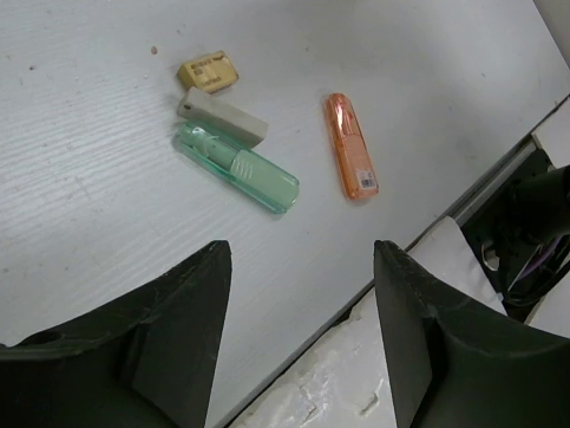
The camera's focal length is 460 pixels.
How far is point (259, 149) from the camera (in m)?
0.314
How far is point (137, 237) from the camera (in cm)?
25.3
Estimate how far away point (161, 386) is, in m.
0.086
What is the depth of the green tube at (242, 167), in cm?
28.8
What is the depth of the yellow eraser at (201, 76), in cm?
30.1
